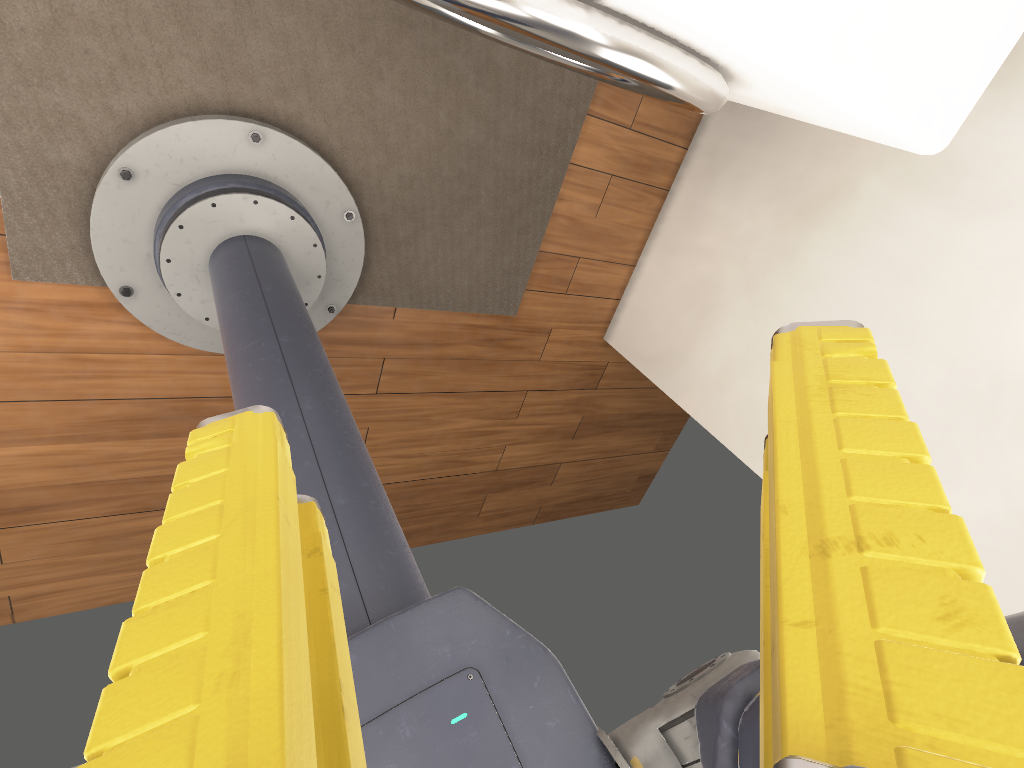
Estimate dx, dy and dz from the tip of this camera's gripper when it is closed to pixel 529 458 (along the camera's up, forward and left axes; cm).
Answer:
(-29.1, 207.1, -6.7)

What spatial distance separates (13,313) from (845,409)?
148.7cm

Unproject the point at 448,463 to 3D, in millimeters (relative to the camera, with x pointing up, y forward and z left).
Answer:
(-293, 2001, 234)

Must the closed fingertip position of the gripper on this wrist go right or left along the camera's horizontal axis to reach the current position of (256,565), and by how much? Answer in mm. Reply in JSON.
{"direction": "left", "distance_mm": 46}

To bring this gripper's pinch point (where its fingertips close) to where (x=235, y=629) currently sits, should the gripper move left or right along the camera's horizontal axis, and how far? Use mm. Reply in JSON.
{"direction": "left", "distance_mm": 43}

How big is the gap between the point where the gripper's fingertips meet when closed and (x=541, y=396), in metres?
1.887

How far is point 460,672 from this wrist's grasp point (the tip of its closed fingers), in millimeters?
336

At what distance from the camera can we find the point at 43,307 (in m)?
1.127

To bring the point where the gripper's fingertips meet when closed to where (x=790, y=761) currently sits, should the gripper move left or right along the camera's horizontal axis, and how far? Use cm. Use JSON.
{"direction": "right", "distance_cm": 2.1}

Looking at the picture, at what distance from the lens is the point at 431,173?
1.340 meters

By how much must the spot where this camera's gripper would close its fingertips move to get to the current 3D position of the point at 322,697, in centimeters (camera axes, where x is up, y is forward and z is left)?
(-4.4, -4.7, 3.9)

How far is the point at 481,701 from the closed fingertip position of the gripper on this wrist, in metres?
0.331

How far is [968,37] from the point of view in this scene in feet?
2.296

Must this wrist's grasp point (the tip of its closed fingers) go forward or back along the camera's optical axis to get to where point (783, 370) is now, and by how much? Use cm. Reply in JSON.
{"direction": "back", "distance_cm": 3.4}

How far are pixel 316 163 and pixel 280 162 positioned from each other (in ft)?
0.238

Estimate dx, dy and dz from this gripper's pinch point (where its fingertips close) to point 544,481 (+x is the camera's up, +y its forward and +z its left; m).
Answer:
(-0.411, 2.218, -0.137)

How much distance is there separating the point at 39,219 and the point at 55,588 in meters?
1.085

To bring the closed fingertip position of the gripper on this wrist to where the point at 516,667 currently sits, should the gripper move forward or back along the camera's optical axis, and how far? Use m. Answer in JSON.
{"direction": "forward", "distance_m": 0.271}

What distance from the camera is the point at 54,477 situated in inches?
52.87

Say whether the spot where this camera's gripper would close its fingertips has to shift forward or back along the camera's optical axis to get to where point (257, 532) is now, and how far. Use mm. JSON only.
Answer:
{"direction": "back", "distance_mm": 50}
